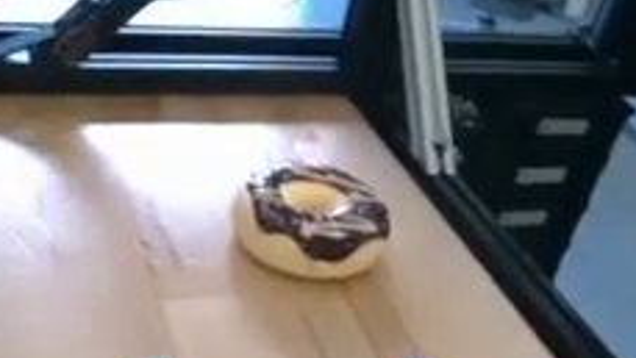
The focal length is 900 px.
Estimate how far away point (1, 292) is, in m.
0.427
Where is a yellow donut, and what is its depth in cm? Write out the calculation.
Location: (309, 217)
Edge pixels: (234, 222), (390, 222)
Apparent span = 390 - 234 = 156 px
Actual span ≈ 8.2 cm
Distance from the camera = focal length · actual span / apparent span = 900 · 8.2 / 156 = 47.3 cm
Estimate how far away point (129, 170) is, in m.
0.534
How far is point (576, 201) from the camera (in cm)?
77.6
